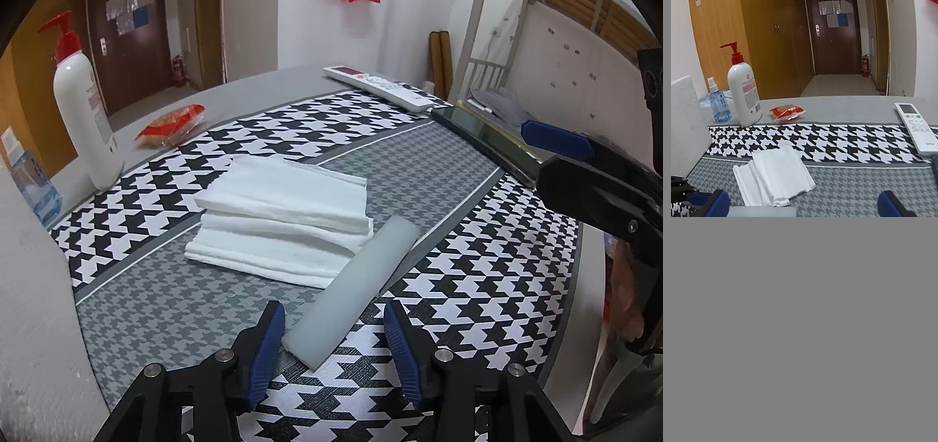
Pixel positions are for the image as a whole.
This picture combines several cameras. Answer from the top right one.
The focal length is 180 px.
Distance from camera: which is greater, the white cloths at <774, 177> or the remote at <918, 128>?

the remote

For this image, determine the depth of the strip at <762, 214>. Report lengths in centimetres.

about 17.2 cm

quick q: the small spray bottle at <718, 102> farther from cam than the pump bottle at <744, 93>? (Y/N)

Y

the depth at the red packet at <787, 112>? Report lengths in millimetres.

about 388 mm

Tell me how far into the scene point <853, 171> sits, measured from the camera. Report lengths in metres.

about 0.235 m

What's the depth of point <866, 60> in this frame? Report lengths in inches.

about 134.0 in

